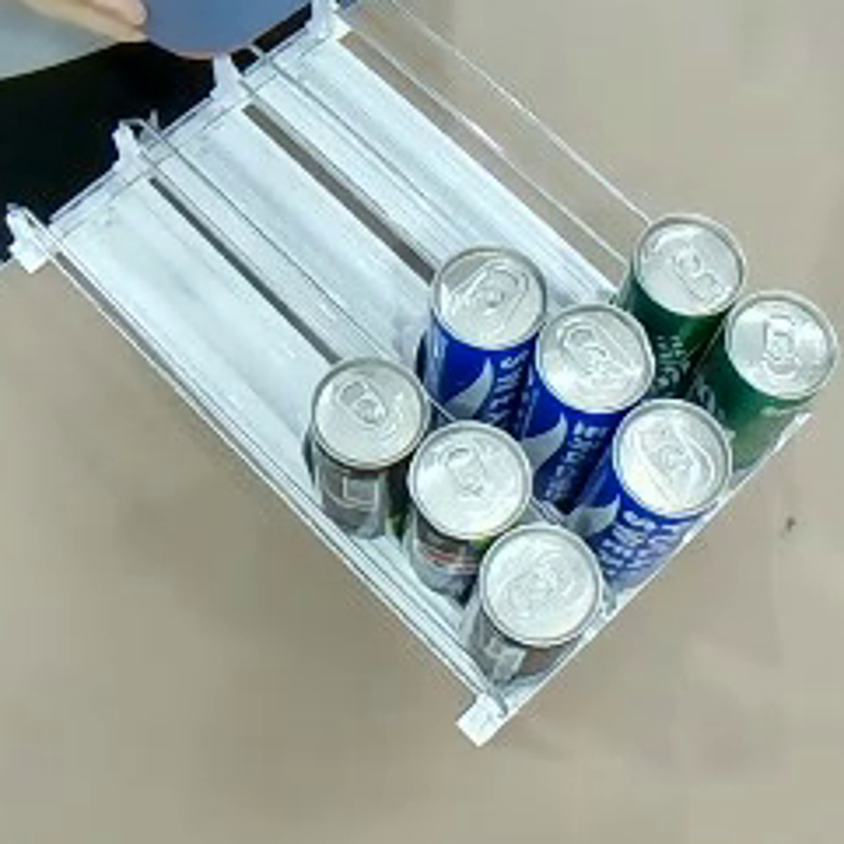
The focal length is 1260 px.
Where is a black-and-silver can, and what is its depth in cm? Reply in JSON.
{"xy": [474, 471], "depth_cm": 52.9}
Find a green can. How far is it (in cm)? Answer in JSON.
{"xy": [775, 355], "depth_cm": 53.3}
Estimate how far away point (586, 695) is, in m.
0.630
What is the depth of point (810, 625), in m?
0.644
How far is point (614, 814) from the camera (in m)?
0.614
